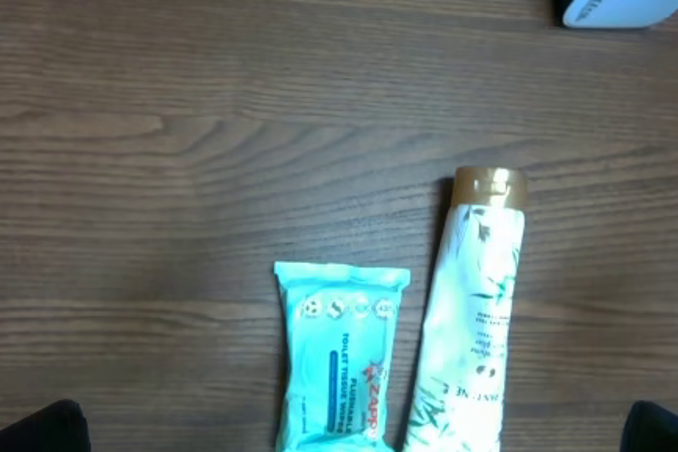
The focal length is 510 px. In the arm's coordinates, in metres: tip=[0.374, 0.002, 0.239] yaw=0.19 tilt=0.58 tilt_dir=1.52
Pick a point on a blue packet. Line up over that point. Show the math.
Blue packet: at (340, 297)
Where the gripper would land: (288, 343)
Gap right in the image ~ 0.032 m
Gap up in the image ~ 0.028 m
Image right, in the arm's axes = (cos(yaw), sin(yaw)) = (cos(0.19), sin(0.19)) = (0.982, 0.189)
Image up, in the arm's axes = (-sin(yaw), cos(yaw)) = (-0.189, 0.982)
Move = gap right * image right + gap up * image up = 0.032 * (0.982, 0.189) + 0.028 * (-0.189, 0.982) = (0.026, 0.034) m
New position = tip + move = (0.374, 0.002) + (0.026, 0.034) = (0.400, 0.036) m
Length of the move = sqrt(0.026**2 + 0.034**2) = 0.043 m
Lined up before the move (within 0.02 m)? 0.043 >= 0.02, so no
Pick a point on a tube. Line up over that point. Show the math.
Tube: at (456, 418)
Where the gripper would land: (288, 343)
Gap right in the image ~ 0.104 m
Gap up in the image ~ -0.046 m
Image right, in the arm's axes = (cos(yaw), sin(yaw)) = (cos(0.19), sin(0.19)) = (0.982, 0.189)
Image up, in the arm's axes = (-sin(yaw), cos(yaw)) = (-0.189, 0.982)
Move = gap right * image right + gap up * image up = 0.104 * (0.982, 0.189) + (-0.046) * (-0.189, 0.982) = (0.111, -0.026) m
New position = tip + move = (0.374, 0.002) + (0.111, -0.026) = (0.485, -0.024) m
Length of the move = sqrt(0.111**2 + (-0.026)**2) = 0.114 m
Lined up before the move (within 0.02 m)? 0.114 >= 0.02, so no
